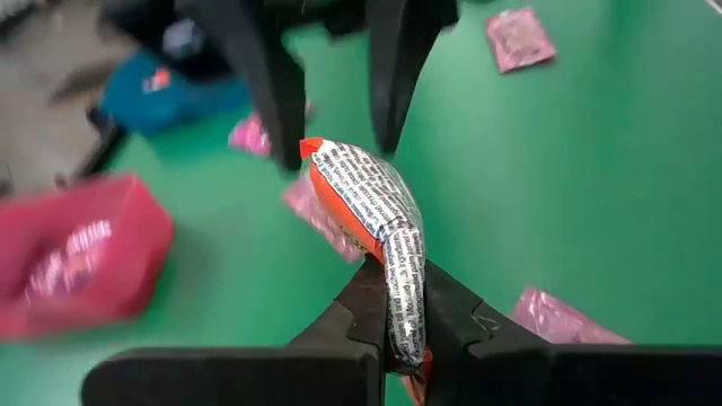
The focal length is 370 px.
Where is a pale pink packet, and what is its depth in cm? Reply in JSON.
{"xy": [520, 41], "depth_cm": 38.6}
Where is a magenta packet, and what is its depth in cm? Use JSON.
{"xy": [299, 195], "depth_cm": 34.7}
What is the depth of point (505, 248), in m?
0.261
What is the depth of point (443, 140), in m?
0.340
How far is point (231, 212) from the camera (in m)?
0.366
